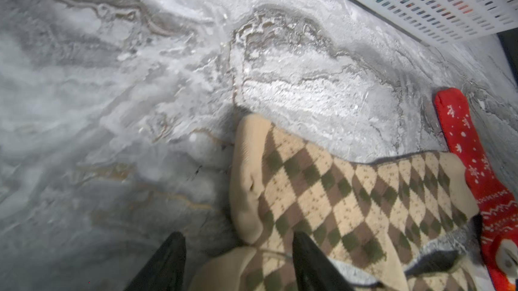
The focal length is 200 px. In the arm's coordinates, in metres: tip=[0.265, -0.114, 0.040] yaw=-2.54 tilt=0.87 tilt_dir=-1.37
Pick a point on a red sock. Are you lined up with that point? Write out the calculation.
Red sock: at (468, 147)
Where the gripper would land if it went straight down: (219, 235)
Error right in the picture ≈ 0.339 m
Error up in the picture ≈ 0.080 m
Picture right, in the arm's axes = (cos(yaw), sin(yaw)) = (cos(-2.54), sin(-2.54)) = (-0.824, -0.566)
Picture up, in the arm's axes = (-sin(yaw), cos(yaw)) = (0.566, -0.824)
Move = error right * picture right + error up * picture up = 0.339 * (-0.824, -0.566) + 0.080 * (0.566, -0.824) = (-0.234, -0.258) m
Goal = tip + move = (0.265, -0.114) + (-0.234, -0.258) = (0.031, -0.372) m
Distance to move = sqrt((-0.234)^2 + (-0.258)^2) = 0.348 m
Lined up (within 0.02 m)? 0.348 >= 0.02, so no
